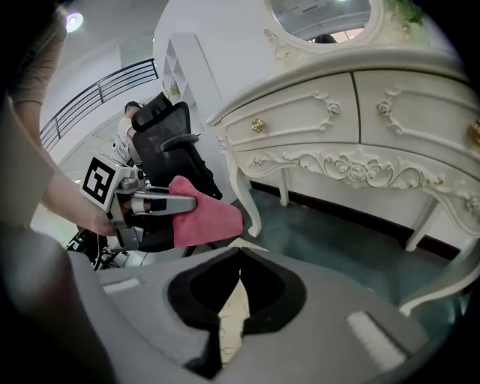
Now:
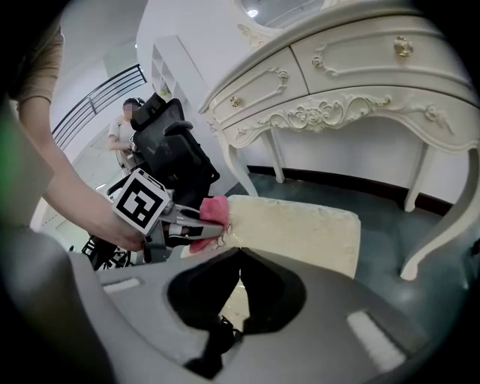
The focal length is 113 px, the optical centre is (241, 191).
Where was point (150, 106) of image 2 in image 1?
[155, 106]
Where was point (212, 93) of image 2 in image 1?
[230, 106]
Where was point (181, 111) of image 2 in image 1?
[187, 116]
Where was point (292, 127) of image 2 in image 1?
[325, 174]
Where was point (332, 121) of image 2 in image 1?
[376, 182]
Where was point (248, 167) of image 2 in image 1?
[251, 183]
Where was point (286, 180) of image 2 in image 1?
[291, 203]
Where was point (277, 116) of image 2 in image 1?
[309, 157]
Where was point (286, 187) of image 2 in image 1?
[289, 212]
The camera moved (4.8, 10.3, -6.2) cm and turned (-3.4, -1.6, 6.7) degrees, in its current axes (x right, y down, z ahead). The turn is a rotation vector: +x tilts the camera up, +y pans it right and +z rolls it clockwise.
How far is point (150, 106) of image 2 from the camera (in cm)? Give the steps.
Match in image 1: (155, 106)
Lens distortion: too large to triangulate
Depth by eye ≈ 63.2 cm
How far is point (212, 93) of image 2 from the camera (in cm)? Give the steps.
Match in image 1: (230, 106)
Lens distortion: too large to triangulate
Depth by eye ≈ 32.8 cm
